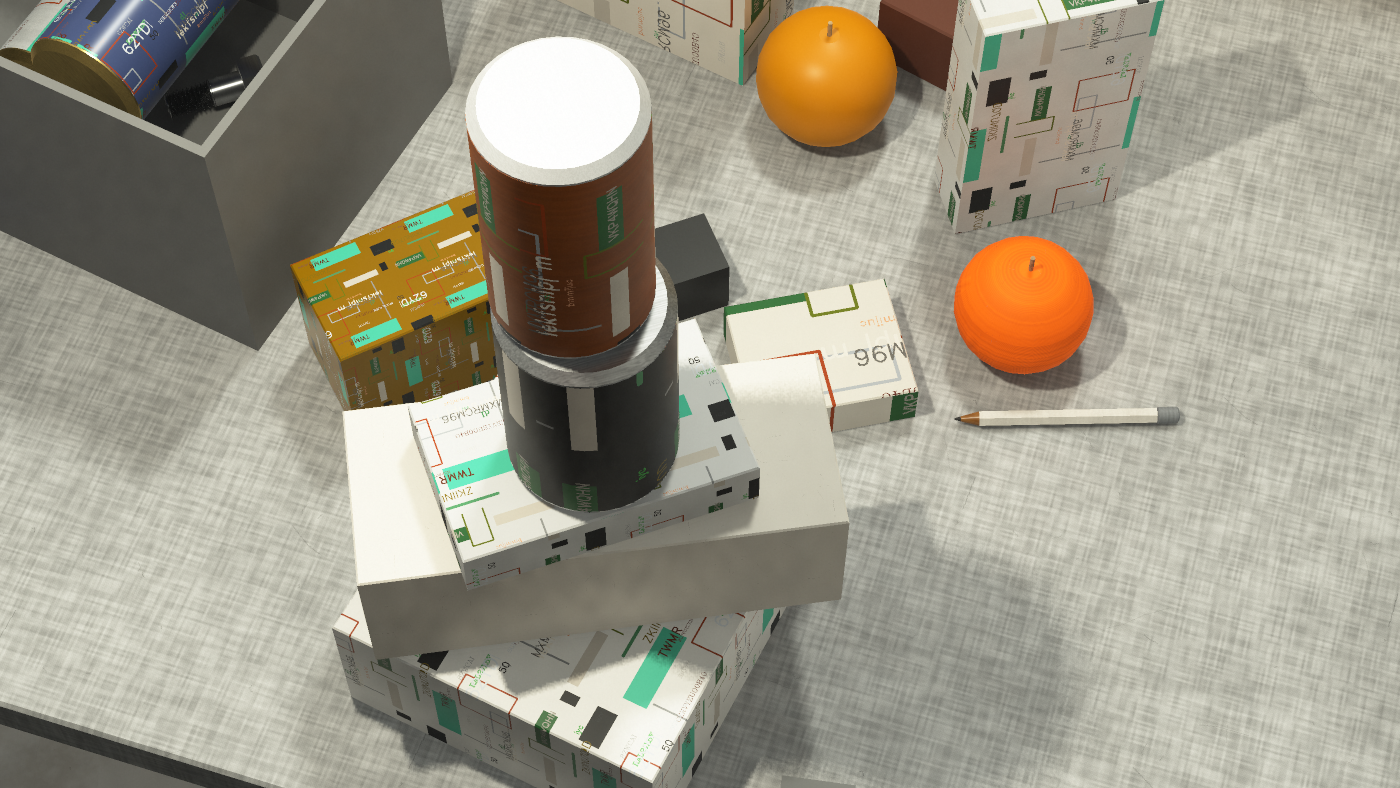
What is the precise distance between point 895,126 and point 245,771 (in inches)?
19.78

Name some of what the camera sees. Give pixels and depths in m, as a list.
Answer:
- pencil (1073, 416): 1.295 m
- cube (694, 265): 1.308 m

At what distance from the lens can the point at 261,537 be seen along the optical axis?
1.27m

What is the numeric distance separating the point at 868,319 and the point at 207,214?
33.8 centimetres

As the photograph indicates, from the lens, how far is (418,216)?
4.191 feet

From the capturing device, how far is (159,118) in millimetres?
1399

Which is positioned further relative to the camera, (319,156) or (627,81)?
(319,156)

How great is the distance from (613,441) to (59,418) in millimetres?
411

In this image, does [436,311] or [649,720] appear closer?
[649,720]

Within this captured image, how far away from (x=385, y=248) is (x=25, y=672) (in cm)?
27.2

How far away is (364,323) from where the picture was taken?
124.4 cm

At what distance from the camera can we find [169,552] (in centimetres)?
126.2

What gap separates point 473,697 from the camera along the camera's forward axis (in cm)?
113.9

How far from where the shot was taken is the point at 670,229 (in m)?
1.32

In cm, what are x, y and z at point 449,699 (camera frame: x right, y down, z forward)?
(-11.5, 14.0, 115.7)

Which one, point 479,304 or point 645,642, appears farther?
point 479,304

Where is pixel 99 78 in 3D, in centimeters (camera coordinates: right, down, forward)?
(-30.2, -15.9, 127.2)

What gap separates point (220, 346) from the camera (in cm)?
132.5
